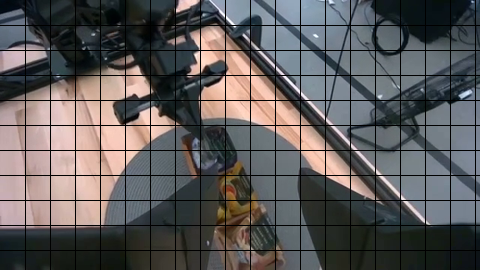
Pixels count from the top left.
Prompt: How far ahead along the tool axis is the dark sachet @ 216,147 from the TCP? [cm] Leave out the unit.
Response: 26.0

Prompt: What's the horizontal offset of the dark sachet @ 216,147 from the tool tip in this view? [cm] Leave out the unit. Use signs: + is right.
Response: -4.5

